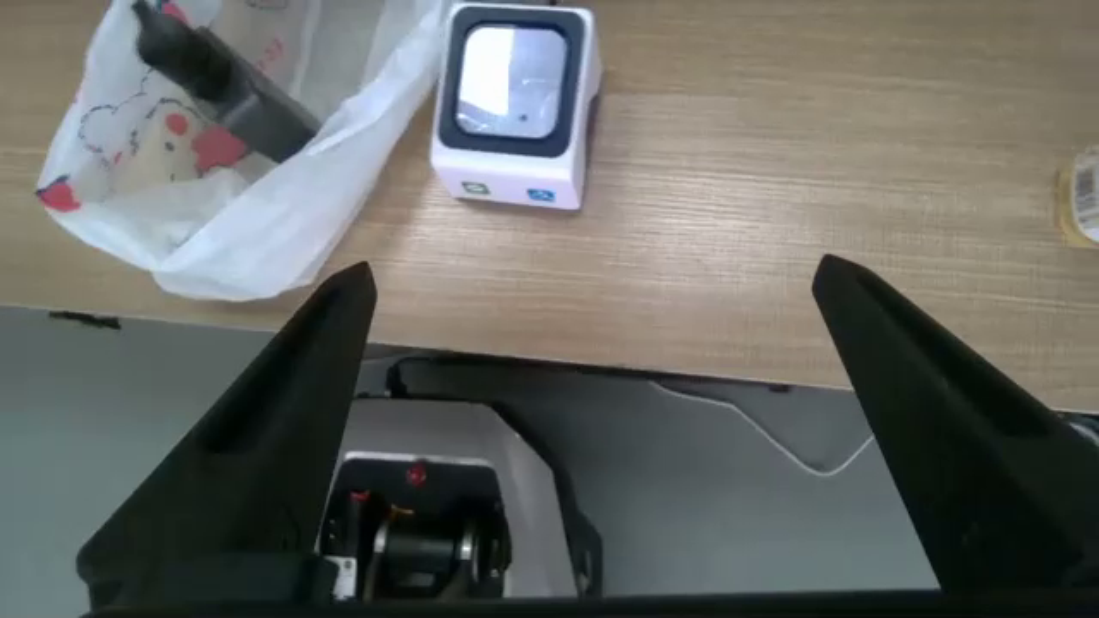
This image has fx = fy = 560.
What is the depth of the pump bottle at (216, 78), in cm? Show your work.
Actual span ≈ 3.6 cm
Edge pixels: (198, 101), (236, 54)
Apparent span = sqrt((236 - 198)^2 + (101 - 54)^2) = 60 px
Depth = focal length * actual span / apparent span = 560 * 3.6 / 60 = 33.6 cm
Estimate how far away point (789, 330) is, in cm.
35.3
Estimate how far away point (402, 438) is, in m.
0.823
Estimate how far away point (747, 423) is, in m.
1.045
